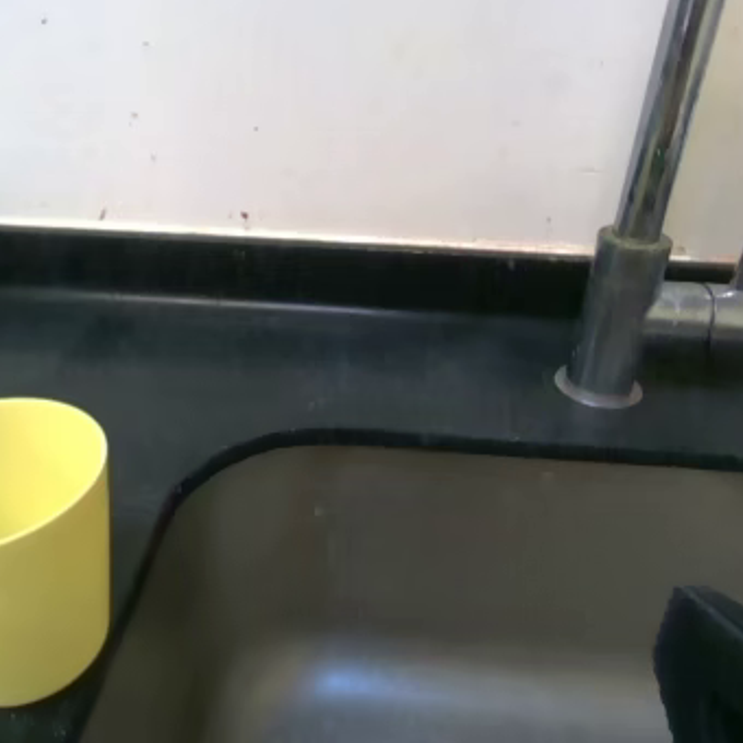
Operator: Exercise: find the lateral displacement from the fingertips to the faucet located at (665, 175). Reply in plain English.
Robot: Roughly 172 millimeters to the right for the faucet located at (665, 175).
Operator: In gripper-forward terms, how far away is the faucet located at (665, 175) from the tips? Tell me briefly.
Robot: 292 millimeters ahead.
